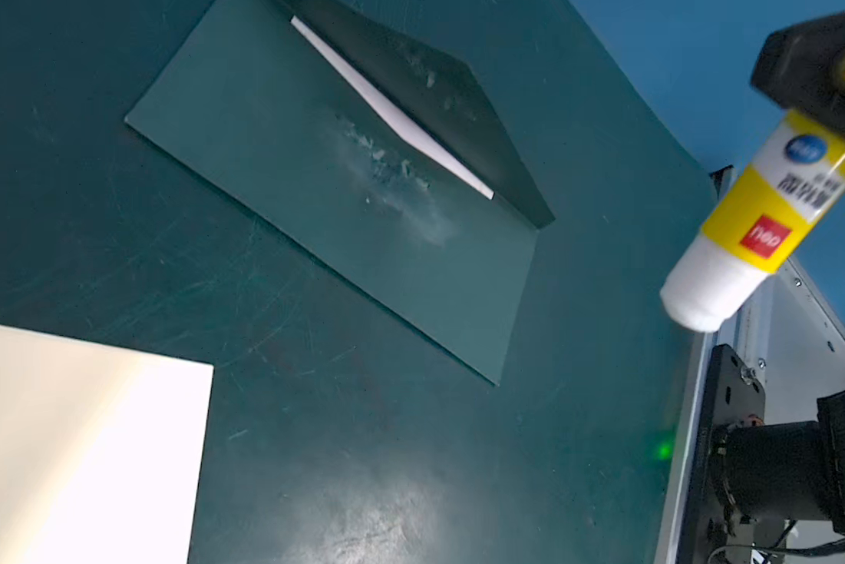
How far are the yellow glue stick near (x=807, y=166) and the smeared dark green envelope near (x=249, y=108) from each other in m? 0.217
How long is the smeared dark green envelope near (x=249, y=108), measured along its longest visible side in m? 0.221
Which has more distance from the camera: the yellow glue stick near (x=807, y=166) or the smeared dark green envelope near (x=249, y=108)? smeared dark green envelope
check: width of the smeared dark green envelope near (x=249, y=108) < 0.3 metres? yes
